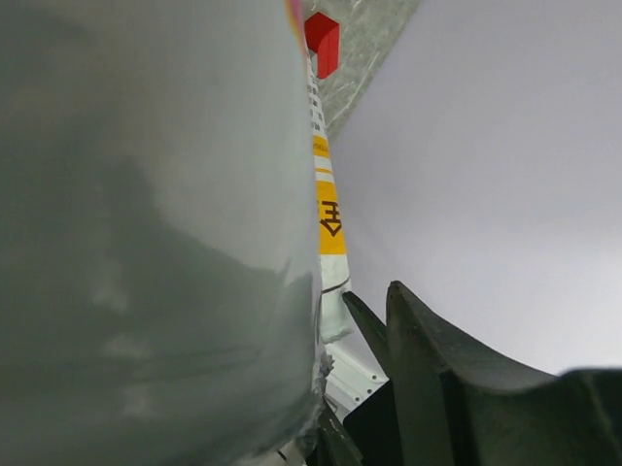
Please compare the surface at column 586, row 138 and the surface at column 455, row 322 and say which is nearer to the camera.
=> The surface at column 586, row 138 is the nearer one.
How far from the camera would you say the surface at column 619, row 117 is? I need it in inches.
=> Depth: 23.6 inches.
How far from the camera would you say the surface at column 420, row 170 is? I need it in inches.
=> Roughly 28.6 inches from the viewpoint.
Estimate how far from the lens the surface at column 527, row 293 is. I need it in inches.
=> 26.3 inches from the camera.
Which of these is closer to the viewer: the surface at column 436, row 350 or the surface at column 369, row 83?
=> The surface at column 436, row 350 is nearer the lens.
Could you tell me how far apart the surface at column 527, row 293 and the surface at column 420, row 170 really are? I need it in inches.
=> Around 10.8 inches.
